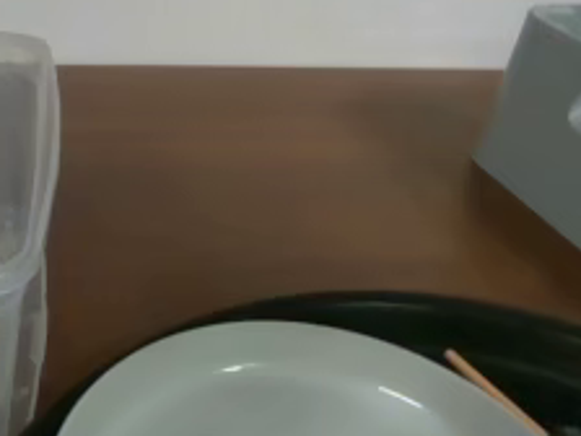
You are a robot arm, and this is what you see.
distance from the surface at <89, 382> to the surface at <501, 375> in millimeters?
184 mm

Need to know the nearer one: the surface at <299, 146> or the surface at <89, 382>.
the surface at <89, 382>

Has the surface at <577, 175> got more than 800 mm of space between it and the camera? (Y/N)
N

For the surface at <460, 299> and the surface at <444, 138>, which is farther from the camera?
the surface at <444, 138>

